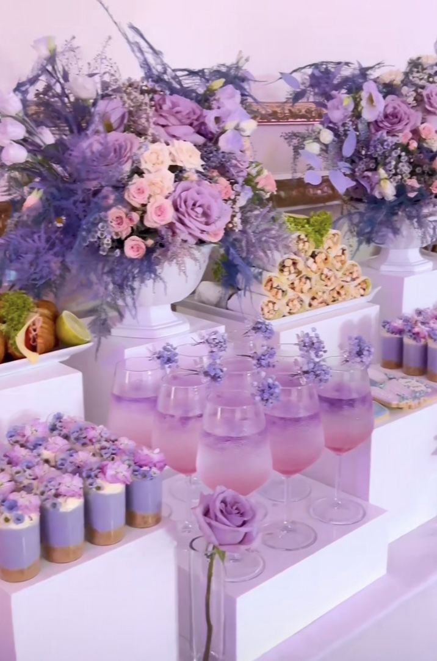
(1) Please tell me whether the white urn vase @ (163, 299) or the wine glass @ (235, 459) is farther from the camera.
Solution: I think the white urn vase.
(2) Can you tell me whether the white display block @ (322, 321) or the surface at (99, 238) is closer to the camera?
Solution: Should be the surface at (99, 238).
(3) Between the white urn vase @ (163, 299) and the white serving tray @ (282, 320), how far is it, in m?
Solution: roughly 0.224 meters
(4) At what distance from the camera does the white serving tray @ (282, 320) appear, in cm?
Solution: It's roughly 179.6 centimeters from the lens.
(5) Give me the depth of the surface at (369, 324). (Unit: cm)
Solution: 194.2 centimeters.
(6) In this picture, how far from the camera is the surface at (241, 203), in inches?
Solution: I'd say 65.2 inches.
